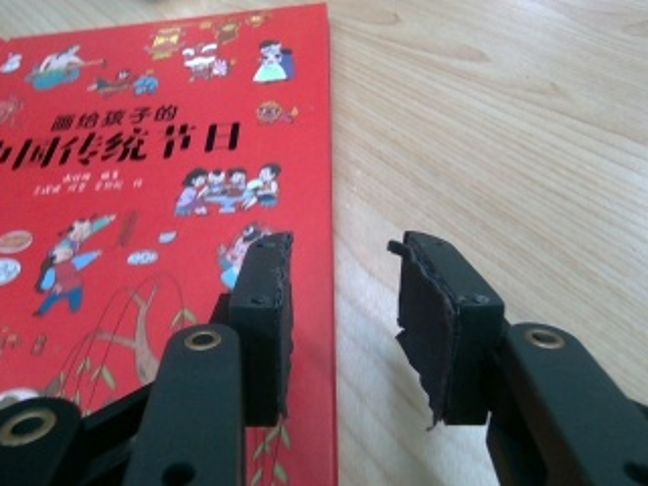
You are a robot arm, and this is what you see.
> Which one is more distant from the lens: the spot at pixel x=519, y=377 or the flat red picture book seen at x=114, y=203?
I'd go with the flat red picture book seen at x=114, y=203.
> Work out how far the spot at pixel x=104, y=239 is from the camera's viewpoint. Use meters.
Looks like 0.143 meters.
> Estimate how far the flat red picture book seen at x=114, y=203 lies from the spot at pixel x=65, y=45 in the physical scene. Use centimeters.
Approximately 11.9 centimeters.
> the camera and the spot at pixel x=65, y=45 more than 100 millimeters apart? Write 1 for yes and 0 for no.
1
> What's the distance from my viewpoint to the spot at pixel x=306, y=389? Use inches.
That's 4.4 inches.
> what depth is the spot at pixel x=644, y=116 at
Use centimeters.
Somewhere near 16.7 centimeters.
